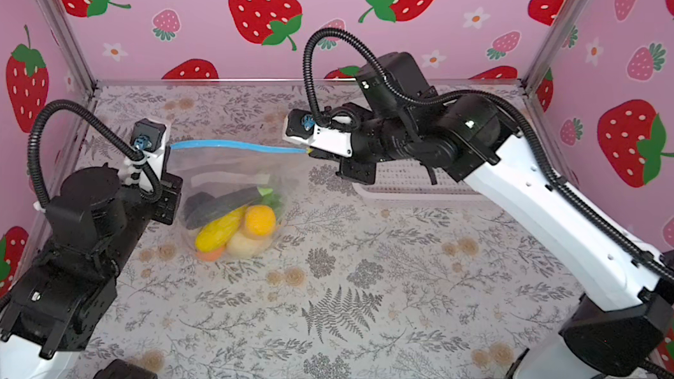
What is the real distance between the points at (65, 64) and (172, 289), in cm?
65.4
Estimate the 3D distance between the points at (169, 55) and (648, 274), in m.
1.055
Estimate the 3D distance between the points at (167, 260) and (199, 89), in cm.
47.7
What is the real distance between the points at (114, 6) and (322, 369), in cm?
89.2
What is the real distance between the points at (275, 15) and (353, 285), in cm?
63.6
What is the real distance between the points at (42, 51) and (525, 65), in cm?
120.5
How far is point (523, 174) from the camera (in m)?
0.454
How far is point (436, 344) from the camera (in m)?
0.832
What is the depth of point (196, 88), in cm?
124.0
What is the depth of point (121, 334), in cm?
84.3
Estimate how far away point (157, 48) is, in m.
1.176
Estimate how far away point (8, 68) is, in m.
0.927
